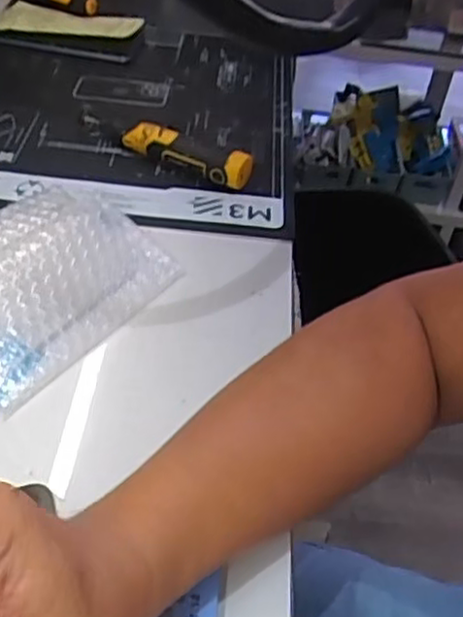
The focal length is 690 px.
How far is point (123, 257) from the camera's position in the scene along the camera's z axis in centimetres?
48.6

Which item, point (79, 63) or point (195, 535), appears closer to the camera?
point (195, 535)

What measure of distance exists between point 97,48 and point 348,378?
0.55 meters

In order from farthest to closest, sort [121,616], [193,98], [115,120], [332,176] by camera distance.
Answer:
[332,176]
[193,98]
[115,120]
[121,616]

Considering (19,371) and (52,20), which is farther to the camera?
(52,20)

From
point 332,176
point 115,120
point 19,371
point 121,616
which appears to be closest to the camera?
point 121,616

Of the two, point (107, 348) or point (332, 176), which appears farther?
point (332, 176)

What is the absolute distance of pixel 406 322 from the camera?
0.38 metres

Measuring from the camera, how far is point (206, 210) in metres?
0.56

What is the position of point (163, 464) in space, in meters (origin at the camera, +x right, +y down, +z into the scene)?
(-0.030, 0.068, 0.303)

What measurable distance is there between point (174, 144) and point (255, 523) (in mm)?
374

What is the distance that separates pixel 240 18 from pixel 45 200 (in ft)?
0.79

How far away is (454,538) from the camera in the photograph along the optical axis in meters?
1.26

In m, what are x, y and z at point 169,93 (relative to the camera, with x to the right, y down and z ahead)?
(-0.063, -0.217, 0.706)

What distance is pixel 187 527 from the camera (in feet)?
0.91

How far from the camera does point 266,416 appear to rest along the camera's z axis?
1.083 feet

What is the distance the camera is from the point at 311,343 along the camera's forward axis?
1.227ft

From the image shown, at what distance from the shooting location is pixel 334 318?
1.287ft

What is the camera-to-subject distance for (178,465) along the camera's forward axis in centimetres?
30.1

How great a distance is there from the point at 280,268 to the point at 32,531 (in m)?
0.34

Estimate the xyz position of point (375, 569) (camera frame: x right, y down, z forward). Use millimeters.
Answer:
(114, 208, 548)

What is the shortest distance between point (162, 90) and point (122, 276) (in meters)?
0.31

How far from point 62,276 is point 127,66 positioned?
0.38 meters
